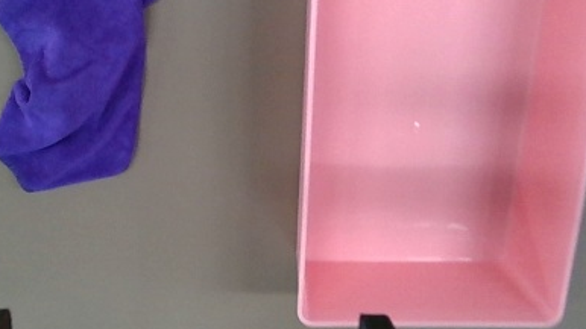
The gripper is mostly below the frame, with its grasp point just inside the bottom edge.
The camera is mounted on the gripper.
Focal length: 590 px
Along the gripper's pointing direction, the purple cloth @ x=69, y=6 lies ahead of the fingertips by 39 cm.
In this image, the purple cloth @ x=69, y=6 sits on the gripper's left.
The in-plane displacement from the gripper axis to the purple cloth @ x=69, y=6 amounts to 13 cm to the left and 11 cm up.
